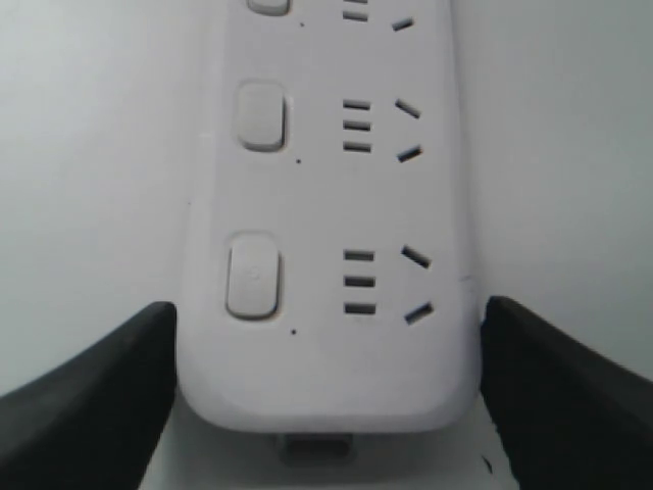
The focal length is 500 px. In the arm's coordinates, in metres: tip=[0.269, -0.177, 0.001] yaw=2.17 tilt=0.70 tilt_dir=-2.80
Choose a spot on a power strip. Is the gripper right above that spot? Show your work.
Power strip: at (328, 308)
Where the gripper would land: (331, 356)
Gap right in the image ≈ -0.002 m
Gap up in the image ≈ 0.010 m
Image right, in the arm's axes = (cos(yaw), sin(yaw)) = (cos(2.17), sin(2.17)) = (-0.564, 0.826)
Image up, in the arm's axes = (-sin(yaw), cos(yaw)) = (-0.826, -0.564)
Move = gap right × image right + gap up × image up = -0.002 × (-0.564, 0.826) + 0.010 × (-0.826, -0.564) = (-0.007, -0.007) m
New position = tip + move = (0.269, -0.177) + (-0.007, -0.007) = (0.262, -0.184) m
Length of the move = √((-0.007)² + (-0.007)²) = 0.010 m
Lined up (within 0.02 m)? 0.010 < 0.02, so yes
